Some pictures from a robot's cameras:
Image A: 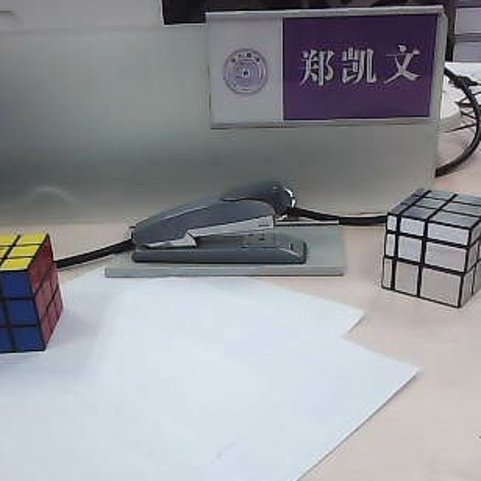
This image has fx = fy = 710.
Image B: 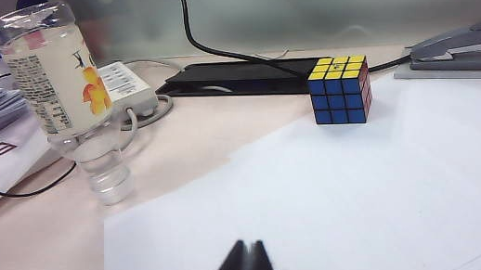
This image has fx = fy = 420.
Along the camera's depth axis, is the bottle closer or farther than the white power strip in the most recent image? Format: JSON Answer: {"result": "closer"}
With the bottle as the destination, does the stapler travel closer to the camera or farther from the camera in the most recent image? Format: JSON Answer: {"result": "closer"}
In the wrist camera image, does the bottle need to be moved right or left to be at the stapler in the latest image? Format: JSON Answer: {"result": "right"}
